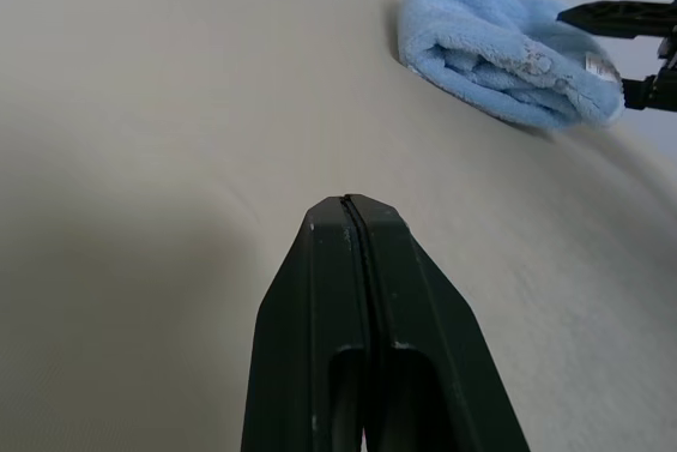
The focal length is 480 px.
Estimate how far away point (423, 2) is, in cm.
32.3
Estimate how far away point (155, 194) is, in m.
0.144
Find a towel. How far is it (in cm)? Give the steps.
Pixel: (481, 36)
Opposite edges: (401, 8), (623, 98)
Span in the image = √((623 - 401)² + (98 - 8)²) = 240 px
Physical span ≈ 15.1 cm
Depth = focal length × physical span / span in the image = 480 × 15.1 / 240 = 30.2 cm
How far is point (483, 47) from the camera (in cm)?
28.8
